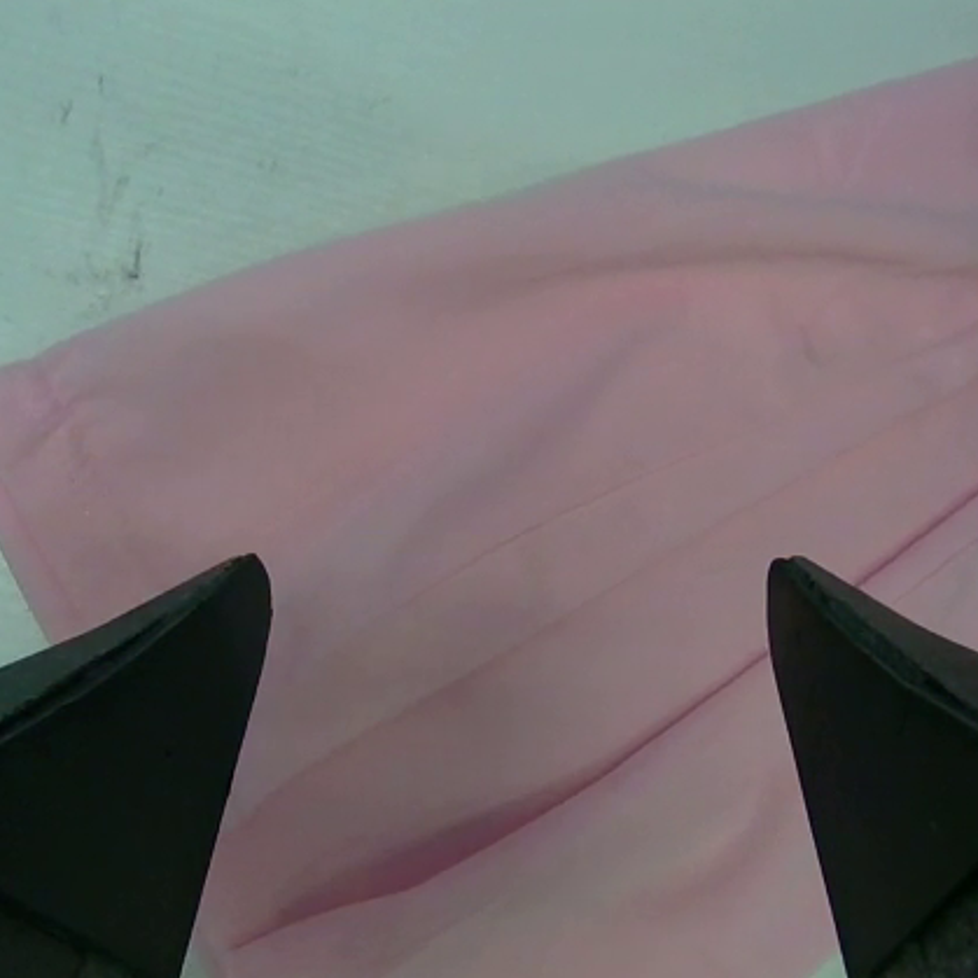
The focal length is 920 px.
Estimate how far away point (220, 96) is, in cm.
24.8
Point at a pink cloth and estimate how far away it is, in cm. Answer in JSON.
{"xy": [946, 337], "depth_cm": 32.7}
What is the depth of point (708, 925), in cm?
26.7
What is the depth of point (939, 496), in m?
0.317
